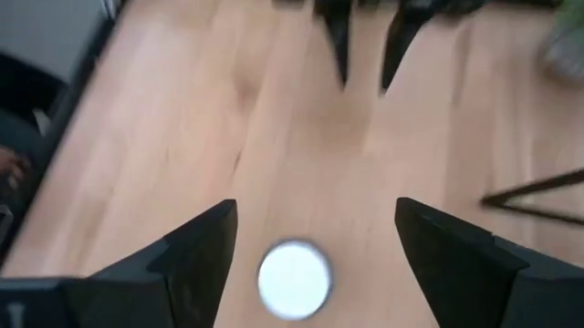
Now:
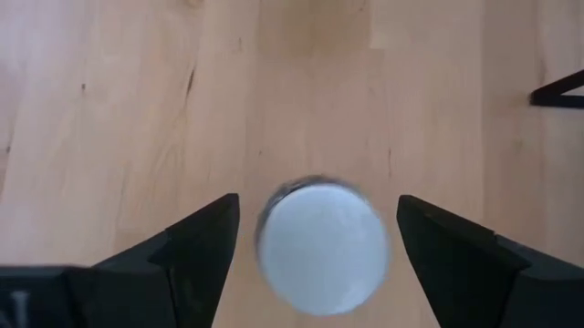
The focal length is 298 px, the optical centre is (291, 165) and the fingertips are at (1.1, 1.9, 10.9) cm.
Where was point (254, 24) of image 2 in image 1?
[286, 125]
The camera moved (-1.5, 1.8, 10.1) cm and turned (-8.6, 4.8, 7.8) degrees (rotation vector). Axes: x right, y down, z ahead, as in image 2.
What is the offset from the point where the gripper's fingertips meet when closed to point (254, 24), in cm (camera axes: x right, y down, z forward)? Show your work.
In image 1: (286, 125)
Lens distortion: small
With the camera's turn undone = (286, 125) rotated by (8.6, -4.8, -7.8) degrees = (252, 81)
Disparity in y = 81 − 24 = 57 px
Pixels from centre = 81 − 165 = -84 px
Depth = (focal length × move down − pixels from centre × move ahead) / disparity = (298 × 1.8 − (-84) × 10.1) / 57 = (536.4 − (-848.4)) / 57 = 1384.8 / 57 = 24.3 cm
Right of the camera ≈ -3.1 cm
Down from the camera ≈ -11.6 cm
Offset = (right, down, depth) − fingertips = (-3.1, -11.6, 24.3) − (1.1, 1.9, 10.9) = (-4.2, -13.5, 13.4) cm
Between the fingers? no
